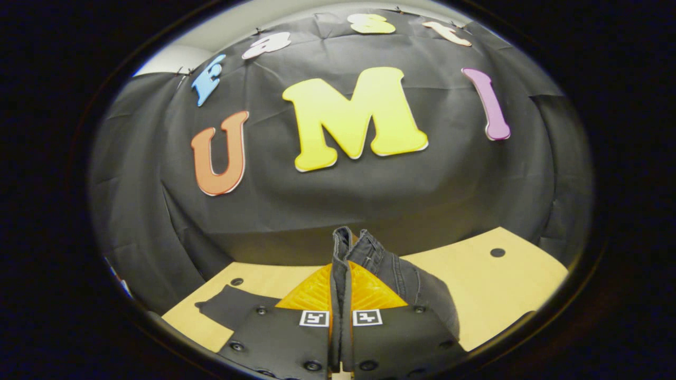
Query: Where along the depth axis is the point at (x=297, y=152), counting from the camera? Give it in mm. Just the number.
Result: 682
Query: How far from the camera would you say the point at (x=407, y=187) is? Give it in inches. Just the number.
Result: 23.1
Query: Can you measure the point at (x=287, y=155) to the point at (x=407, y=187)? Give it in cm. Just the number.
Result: 51.4
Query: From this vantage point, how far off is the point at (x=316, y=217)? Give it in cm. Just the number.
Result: 69.6
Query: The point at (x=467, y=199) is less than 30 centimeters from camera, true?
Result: No
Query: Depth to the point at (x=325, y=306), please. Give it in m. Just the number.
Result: 0.075
